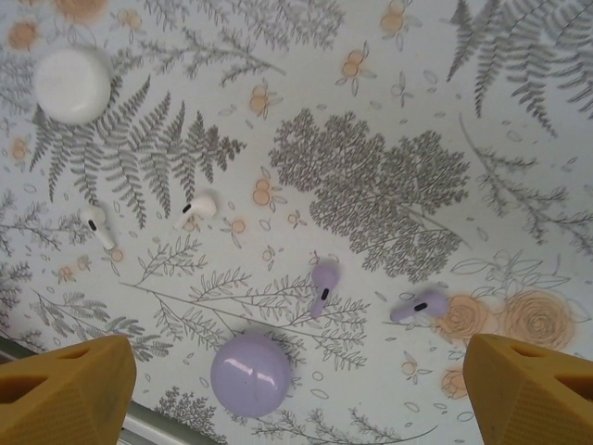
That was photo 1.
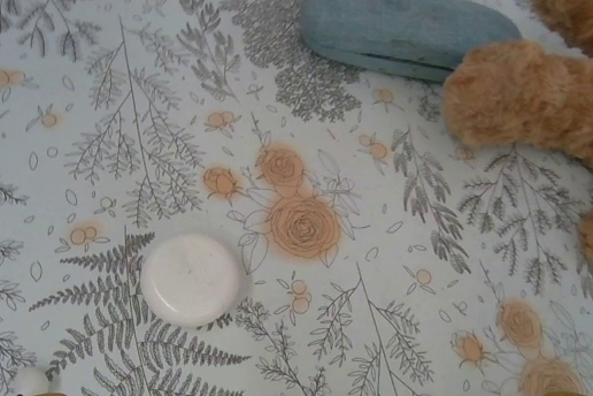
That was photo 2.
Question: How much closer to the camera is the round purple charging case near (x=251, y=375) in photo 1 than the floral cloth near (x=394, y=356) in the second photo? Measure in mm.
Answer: 35 millimeters

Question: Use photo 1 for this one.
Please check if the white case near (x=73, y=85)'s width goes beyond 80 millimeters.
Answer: No

